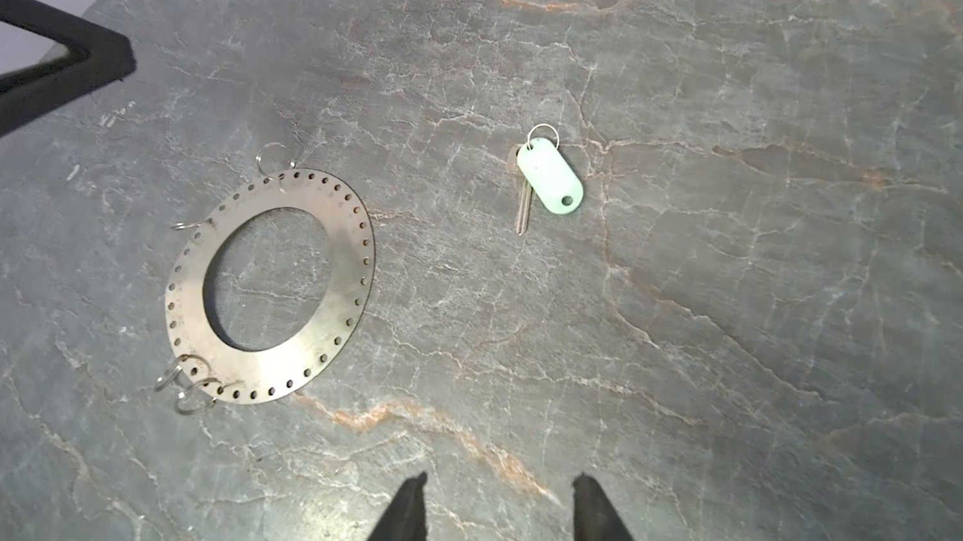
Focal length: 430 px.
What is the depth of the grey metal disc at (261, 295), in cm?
25.1
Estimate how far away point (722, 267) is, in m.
0.201
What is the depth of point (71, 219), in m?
0.329
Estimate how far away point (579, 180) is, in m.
0.233
